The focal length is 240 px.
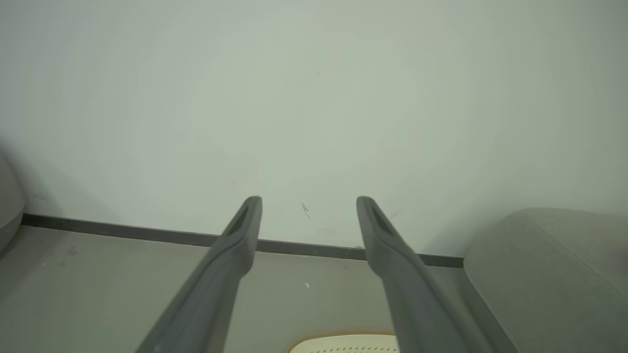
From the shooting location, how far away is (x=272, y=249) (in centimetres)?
70.0

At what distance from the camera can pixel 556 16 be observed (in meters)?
0.433

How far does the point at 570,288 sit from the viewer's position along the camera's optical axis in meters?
0.397

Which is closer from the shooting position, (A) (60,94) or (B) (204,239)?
(A) (60,94)

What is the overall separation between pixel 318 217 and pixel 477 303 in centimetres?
47.4

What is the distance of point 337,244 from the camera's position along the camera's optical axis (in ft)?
2.416

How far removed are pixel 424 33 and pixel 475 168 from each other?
1.198ft

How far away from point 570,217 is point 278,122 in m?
0.686

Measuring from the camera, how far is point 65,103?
482 millimetres

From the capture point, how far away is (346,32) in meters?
0.450

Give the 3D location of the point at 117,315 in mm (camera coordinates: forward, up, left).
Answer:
(463, -299, 407)

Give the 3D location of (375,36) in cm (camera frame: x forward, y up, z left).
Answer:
(45.5, 25.9, -11.7)

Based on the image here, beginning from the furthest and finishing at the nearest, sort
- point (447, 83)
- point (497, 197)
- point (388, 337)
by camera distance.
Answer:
point (497, 197), point (447, 83), point (388, 337)

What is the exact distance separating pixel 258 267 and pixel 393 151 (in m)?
0.467

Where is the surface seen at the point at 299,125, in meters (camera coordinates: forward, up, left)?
(0.542, 0.101, 0.035)

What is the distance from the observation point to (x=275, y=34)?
0.447 metres

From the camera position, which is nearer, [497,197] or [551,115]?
[551,115]

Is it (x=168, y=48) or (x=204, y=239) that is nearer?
(x=168, y=48)

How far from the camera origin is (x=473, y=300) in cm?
62.6

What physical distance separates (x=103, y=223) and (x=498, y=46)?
1.065 metres

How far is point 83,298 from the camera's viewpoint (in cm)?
47.1

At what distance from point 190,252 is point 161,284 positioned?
0.105 metres

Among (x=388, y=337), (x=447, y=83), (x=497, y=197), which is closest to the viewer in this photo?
(x=388, y=337)
